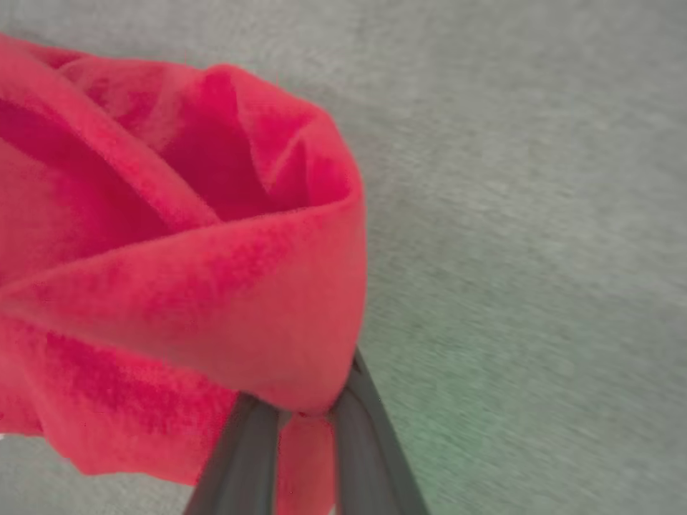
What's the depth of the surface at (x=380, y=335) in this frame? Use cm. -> Roughly 12.6 cm.
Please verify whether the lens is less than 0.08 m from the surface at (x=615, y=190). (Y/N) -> N.
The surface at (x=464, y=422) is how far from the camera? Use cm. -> Roughly 12.5 cm.
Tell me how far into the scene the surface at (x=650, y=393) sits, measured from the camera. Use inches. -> Roughly 4.8 in.
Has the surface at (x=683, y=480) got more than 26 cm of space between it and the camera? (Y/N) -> N.
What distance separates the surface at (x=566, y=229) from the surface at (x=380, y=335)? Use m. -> Roughly 0.070 m.
